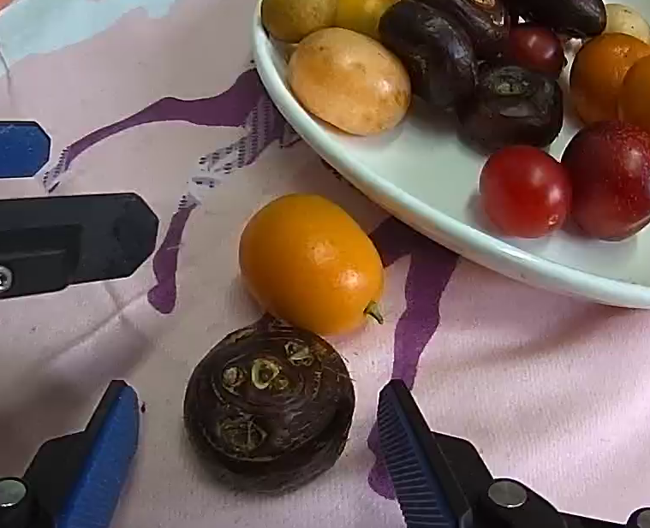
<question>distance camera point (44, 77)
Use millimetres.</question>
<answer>222 millimetres</answer>
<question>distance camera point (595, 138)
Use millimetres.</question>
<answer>149 millimetres</answer>
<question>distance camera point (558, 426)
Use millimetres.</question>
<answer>132 millimetres</answer>
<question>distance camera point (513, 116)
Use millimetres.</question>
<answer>173 millimetres</answer>
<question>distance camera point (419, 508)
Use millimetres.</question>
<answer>91 millimetres</answer>
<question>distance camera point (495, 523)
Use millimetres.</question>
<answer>74 millimetres</answer>
